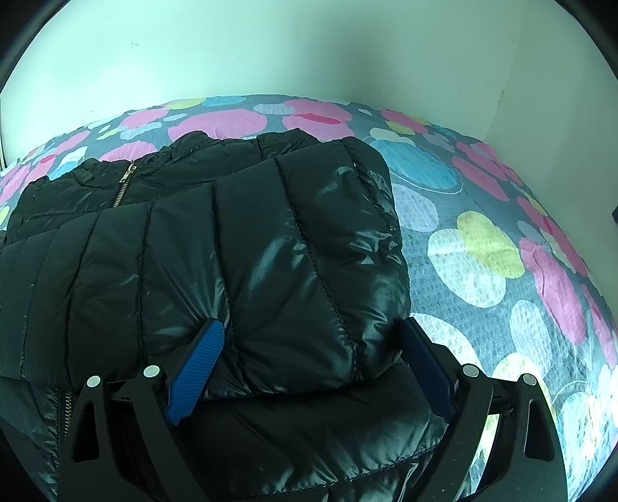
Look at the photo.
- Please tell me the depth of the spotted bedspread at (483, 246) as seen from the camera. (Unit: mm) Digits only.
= 200
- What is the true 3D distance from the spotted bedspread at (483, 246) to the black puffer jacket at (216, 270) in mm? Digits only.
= 241
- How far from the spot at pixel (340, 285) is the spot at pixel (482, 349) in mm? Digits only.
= 116
